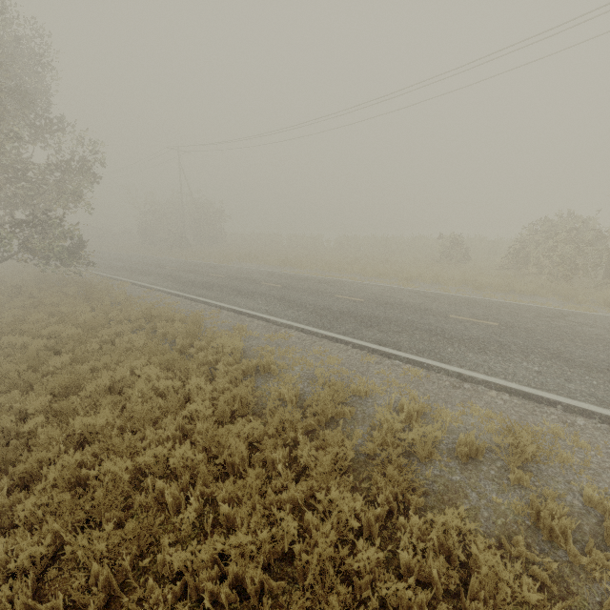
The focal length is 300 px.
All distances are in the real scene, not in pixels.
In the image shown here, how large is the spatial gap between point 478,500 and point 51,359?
36.1 ft

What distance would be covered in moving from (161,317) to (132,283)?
9.15m

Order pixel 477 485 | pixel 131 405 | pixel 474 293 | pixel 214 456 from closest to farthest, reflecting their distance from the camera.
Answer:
pixel 477 485 → pixel 214 456 → pixel 131 405 → pixel 474 293

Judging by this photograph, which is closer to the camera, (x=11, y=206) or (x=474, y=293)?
(x=474, y=293)

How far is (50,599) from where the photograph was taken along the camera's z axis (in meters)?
3.51

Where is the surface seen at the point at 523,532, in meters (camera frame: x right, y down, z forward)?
(2.77, 2.88, 3.87)

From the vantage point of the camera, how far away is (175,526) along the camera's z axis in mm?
4289

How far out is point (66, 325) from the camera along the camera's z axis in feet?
37.3

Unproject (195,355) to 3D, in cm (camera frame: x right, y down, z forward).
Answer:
(-298, 137, 832)

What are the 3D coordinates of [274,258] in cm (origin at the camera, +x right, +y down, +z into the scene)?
(-274, -409, 2695)

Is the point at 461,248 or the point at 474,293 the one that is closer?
the point at 474,293

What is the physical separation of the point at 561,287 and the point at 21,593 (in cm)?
1852

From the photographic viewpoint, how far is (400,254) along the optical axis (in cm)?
2623

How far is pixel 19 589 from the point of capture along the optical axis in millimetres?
3416

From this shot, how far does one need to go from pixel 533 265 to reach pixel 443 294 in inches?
257

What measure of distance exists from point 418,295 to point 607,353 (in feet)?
21.8

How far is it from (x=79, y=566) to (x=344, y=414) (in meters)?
4.39

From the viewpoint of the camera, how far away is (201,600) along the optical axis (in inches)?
136

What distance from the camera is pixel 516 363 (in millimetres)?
7566

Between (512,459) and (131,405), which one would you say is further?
(131,405)

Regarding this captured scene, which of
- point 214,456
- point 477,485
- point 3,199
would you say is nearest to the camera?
point 477,485

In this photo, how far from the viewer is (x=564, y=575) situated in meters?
3.49
